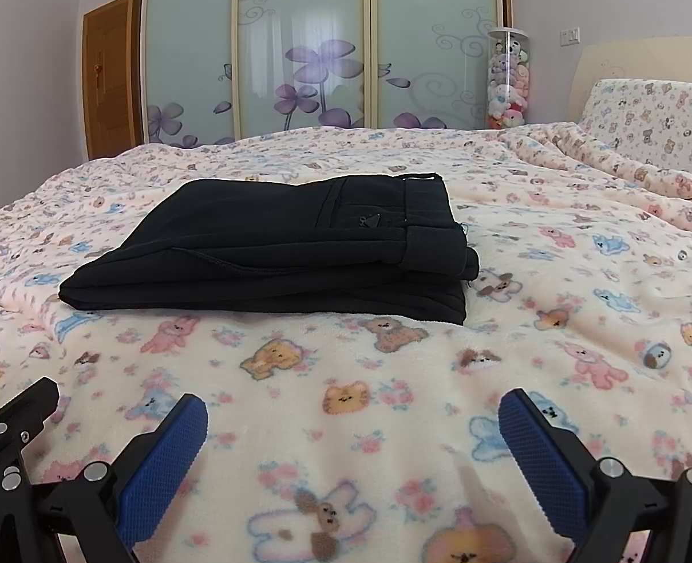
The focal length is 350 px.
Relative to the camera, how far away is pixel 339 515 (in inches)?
4.08

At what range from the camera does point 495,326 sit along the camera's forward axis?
0.674ft

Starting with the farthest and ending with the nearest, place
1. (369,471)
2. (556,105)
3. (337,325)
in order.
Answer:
(556,105)
(337,325)
(369,471)

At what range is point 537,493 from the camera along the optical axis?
0.075 m

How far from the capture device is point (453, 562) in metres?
0.083

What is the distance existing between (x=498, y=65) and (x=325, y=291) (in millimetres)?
2080

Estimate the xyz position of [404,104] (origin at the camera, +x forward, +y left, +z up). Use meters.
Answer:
(1.981, -0.355, 1.098)

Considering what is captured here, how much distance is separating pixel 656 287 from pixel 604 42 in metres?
1.383

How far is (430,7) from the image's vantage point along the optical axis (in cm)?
167.0

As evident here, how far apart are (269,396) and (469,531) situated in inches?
4.25

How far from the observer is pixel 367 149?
0.911 metres

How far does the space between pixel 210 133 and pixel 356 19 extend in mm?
1184

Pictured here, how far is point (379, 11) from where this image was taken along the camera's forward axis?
1.701 m

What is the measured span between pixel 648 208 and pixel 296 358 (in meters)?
0.574

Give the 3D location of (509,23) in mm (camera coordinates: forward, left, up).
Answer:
(1655, -1037, 1684)

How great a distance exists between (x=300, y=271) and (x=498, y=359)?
12.7 centimetres

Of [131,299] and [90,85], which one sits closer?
[131,299]

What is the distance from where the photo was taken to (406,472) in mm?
119

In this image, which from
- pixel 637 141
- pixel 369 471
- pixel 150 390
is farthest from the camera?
pixel 637 141

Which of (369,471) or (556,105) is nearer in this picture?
(369,471)

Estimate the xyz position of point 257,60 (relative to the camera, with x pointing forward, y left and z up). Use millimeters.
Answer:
(1856, 559, 1381)

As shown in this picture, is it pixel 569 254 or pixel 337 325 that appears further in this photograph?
pixel 569 254

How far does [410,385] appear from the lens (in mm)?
164
